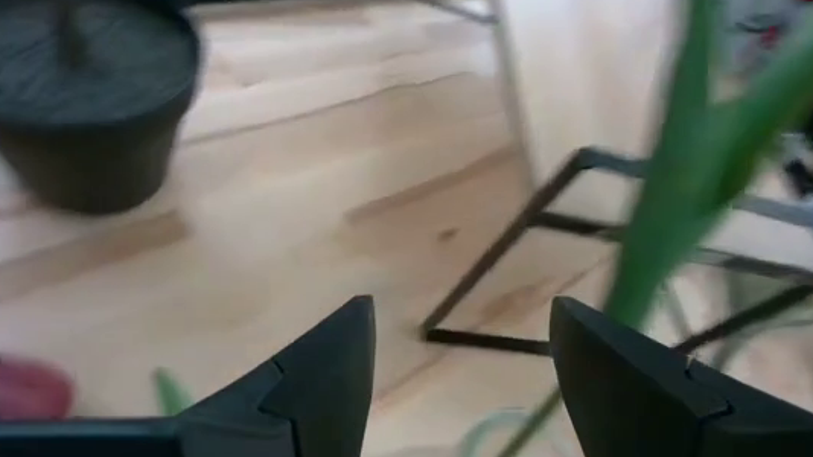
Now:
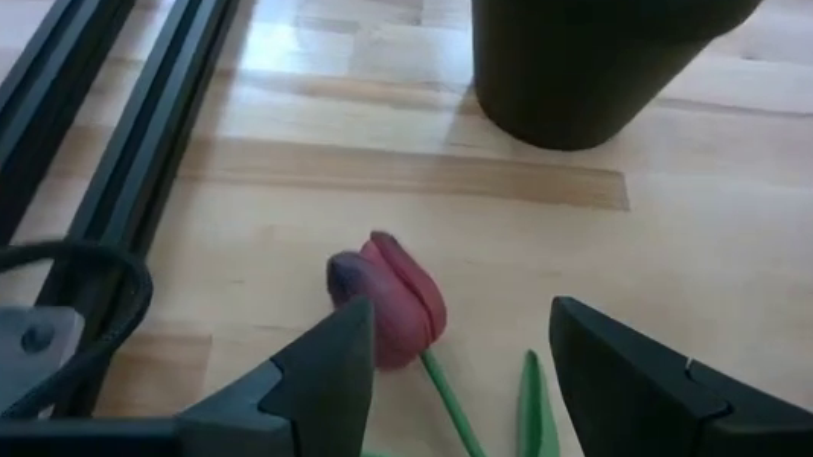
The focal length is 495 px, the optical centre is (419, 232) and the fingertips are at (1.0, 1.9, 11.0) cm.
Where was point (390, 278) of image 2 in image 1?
out of view
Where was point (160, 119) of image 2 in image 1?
out of view
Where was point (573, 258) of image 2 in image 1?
[163, 290]
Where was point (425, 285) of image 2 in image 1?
[41, 374]
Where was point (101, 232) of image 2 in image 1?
out of view
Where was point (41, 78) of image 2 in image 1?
out of view
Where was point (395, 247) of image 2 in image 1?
out of view
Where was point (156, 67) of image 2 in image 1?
out of view
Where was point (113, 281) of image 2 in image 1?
out of view
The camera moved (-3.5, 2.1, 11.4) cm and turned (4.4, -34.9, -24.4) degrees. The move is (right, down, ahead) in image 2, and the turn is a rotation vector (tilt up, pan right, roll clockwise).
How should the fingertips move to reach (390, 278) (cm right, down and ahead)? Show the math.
Same point in image 1: out of view, so can't triangulate
Depth by eye: about 17.8 cm
Right of the camera = (x - centre x) * depth / focal length = (390 - 419) * 17.8 / 495 = -1.0 cm
Down from the camera = (y - centre y) * depth / focal length = (278 - 232) * 17.8 / 495 = 1.7 cm
From the fingertips = (right, down, depth) - fingertips = (-1.0, 1.7, 17.8) - (1.0, 1.9, 11.0) = (-2.0, -0.2, 6.8) cm
Would the fingertips close on that exact spot? no
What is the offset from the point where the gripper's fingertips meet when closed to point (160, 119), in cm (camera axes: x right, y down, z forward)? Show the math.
Same point in image 1: out of view, so can't triangulate
Depth by eye: about 22.0 cm
Right of the camera = (x - centre x) * depth / focal length = (160 - 419) * 22.0 / 495 = -11.5 cm
Down from the camera = (y - centre y) * depth / focal length = (119 - 232) * 22.0 / 495 = -5.0 cm
From the fingertips = (right, down, depth) - fingertips = (-11.5, -5.0, 22.0) - (1.0, 1.9, 11.0) = (-12.5, -6.9, 11.0) cm
Would the fingertips close on that exact spot? no
